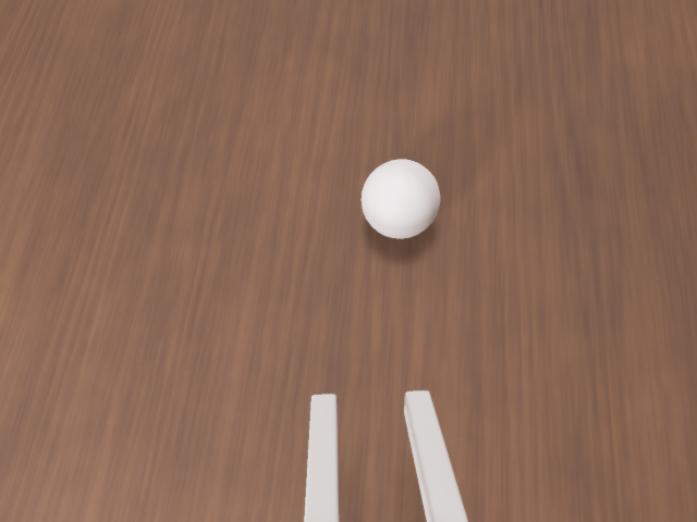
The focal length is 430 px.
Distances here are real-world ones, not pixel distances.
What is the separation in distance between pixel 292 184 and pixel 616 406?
0.199m

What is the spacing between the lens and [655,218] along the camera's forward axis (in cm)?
22.9

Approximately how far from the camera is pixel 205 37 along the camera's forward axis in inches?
11.25

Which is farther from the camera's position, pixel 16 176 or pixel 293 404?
pixel 16 176

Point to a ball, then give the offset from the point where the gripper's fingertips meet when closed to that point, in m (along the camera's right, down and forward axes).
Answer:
[401,198], offset (0.017, -0.075, 0.058)

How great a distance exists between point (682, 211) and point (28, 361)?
0.354m

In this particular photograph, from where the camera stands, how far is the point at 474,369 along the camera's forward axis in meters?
0.211

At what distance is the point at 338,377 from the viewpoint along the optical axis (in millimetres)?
214

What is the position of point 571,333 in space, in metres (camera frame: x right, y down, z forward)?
(0.110, 0.036, 0.213)

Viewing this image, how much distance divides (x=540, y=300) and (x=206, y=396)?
0.175m

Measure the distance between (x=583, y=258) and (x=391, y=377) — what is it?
11.8 cm

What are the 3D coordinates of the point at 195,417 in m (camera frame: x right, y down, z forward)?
(-0.075, 0.077, 0.212)

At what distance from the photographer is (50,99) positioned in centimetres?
27.8

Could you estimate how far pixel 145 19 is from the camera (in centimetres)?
29.4

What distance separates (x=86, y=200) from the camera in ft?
0.832

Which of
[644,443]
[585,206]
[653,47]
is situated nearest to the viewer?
[644,443]

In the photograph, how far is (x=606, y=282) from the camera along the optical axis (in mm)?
220

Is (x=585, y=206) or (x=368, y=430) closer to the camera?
(x=368, y=430)
